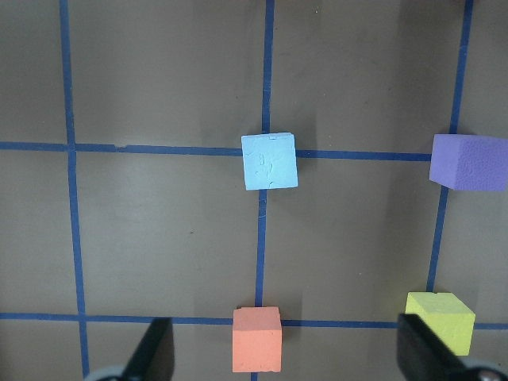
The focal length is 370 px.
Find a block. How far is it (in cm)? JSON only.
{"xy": [256, 325], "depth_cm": 47.2}
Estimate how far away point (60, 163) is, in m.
0.47
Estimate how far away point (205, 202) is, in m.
0.48
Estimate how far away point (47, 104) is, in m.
0.45
